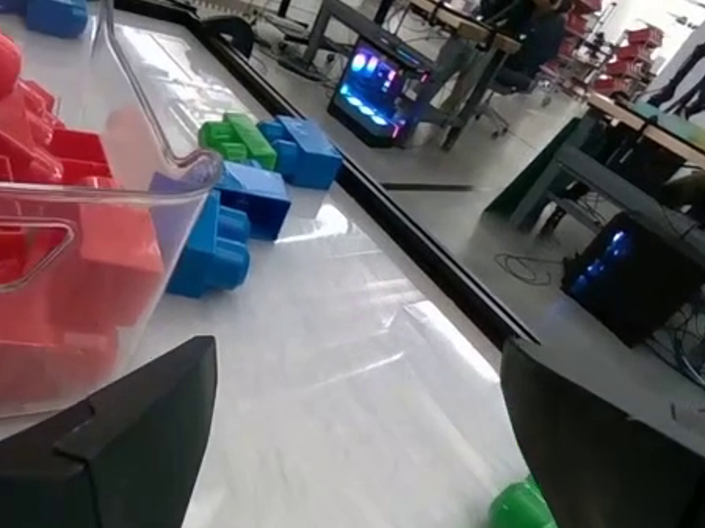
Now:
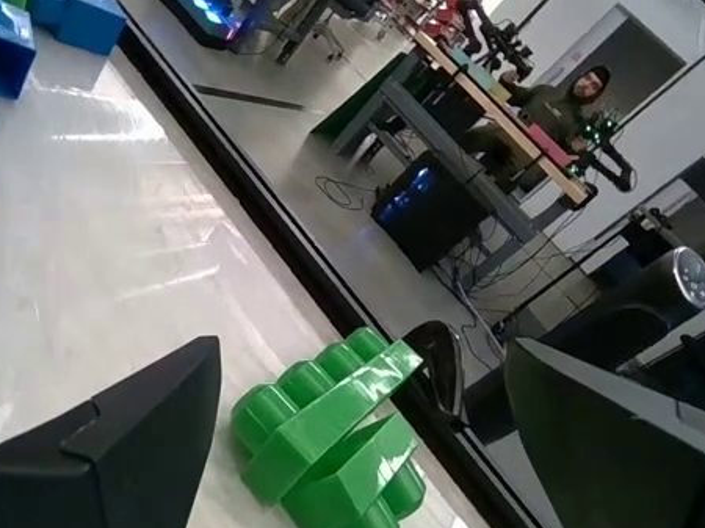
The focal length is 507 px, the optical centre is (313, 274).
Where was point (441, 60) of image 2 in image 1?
[621, 116]
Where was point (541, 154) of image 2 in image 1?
out of view
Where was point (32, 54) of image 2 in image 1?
[288, 204]
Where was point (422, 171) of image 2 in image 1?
[617, 235]
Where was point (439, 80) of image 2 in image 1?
[623, 137]
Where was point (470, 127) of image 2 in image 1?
[669, 179]
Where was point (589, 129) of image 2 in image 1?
out of view
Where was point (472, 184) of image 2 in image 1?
[684, 242]
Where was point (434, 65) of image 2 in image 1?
[614, 122]
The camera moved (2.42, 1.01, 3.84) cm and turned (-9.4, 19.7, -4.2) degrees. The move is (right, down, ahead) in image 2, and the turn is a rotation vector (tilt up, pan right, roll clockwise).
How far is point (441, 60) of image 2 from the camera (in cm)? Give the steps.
In image 1: (621, 116)
Lens distortion: small
Corrected for the turn = (621, 116) rotated by (9.4, -19.7, 4.2) degrees = (440, 63)
Shift in y = 63 − 60 = 3 px, too small to triangulate
Depth ≈ 276.6 cm
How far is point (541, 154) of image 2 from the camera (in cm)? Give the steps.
In image 1: out of view, so can't triangulate
Depth ≈ 267.2 cm
